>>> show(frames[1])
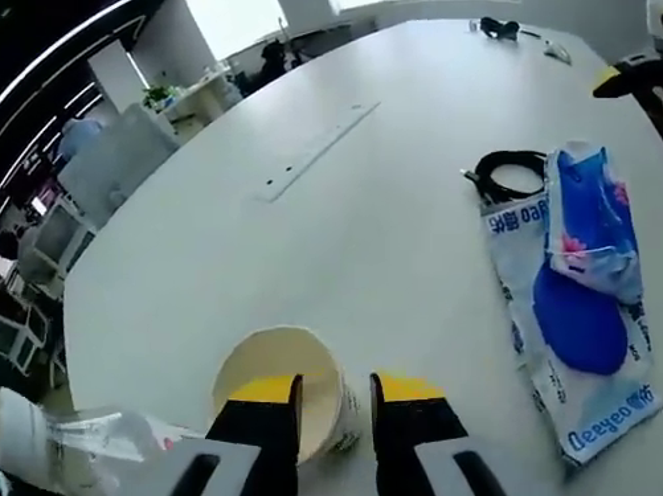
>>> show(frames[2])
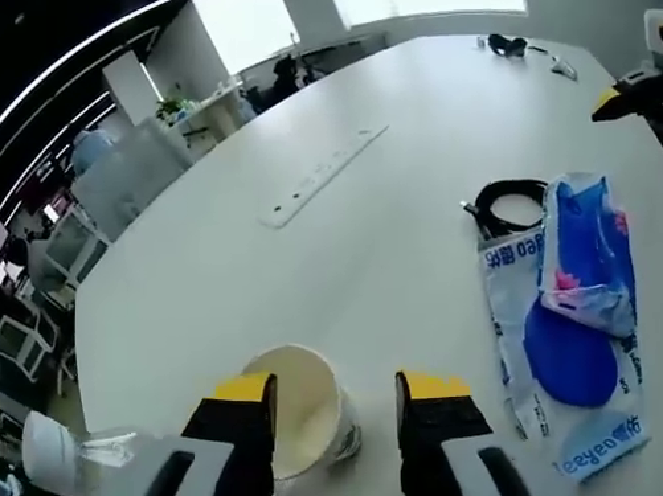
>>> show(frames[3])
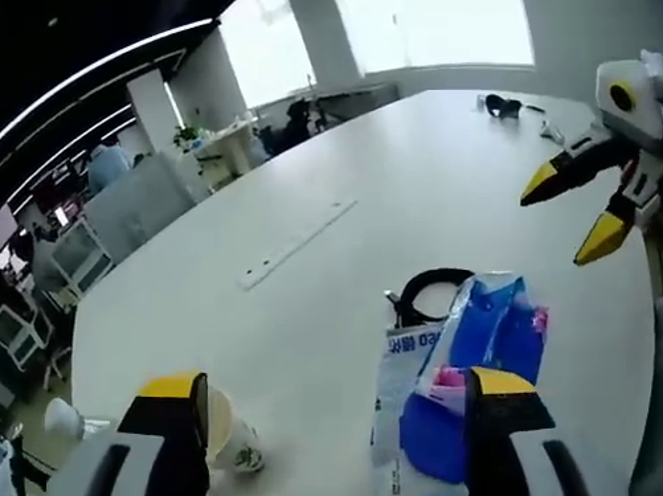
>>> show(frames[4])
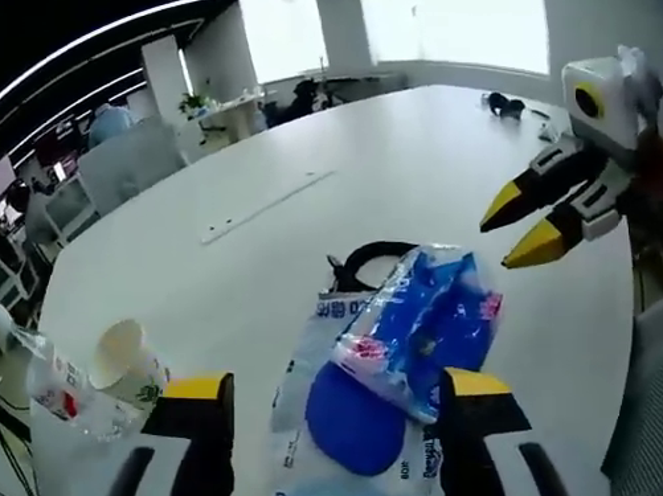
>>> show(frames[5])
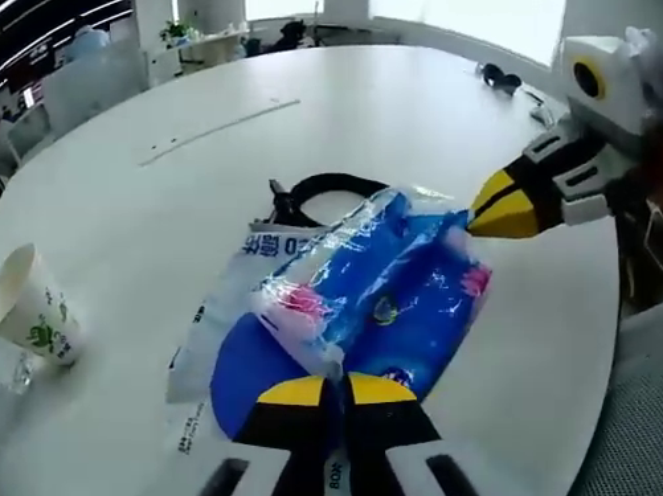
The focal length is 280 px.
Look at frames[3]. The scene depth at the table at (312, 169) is 32.1 inches.
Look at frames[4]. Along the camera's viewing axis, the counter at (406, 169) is 20.4 inches out.
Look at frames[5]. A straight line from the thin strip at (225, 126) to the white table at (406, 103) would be 13.1 inches long.
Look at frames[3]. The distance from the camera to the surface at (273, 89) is 134.2 inches.
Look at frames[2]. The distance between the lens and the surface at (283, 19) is 94.2 inches.
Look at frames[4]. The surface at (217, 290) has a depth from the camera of 13.2 inches.
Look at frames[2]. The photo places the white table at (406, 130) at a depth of 17.8 inches.
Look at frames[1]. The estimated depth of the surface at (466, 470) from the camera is 1.9 inches.
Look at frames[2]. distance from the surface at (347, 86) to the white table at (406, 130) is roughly 19.0 inches
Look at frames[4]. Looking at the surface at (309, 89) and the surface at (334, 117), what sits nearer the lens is the surface at (334, 117).
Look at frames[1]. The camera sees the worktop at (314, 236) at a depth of 11.3 inches.
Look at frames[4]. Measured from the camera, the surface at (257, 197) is 20.9 inches away.
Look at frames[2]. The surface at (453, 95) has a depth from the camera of 20.3 inches.
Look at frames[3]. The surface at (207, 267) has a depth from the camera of 21.1 inches.
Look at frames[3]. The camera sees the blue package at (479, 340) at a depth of 8.8 inches.
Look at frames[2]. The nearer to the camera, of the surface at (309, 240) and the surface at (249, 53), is the surface at (309, 240).
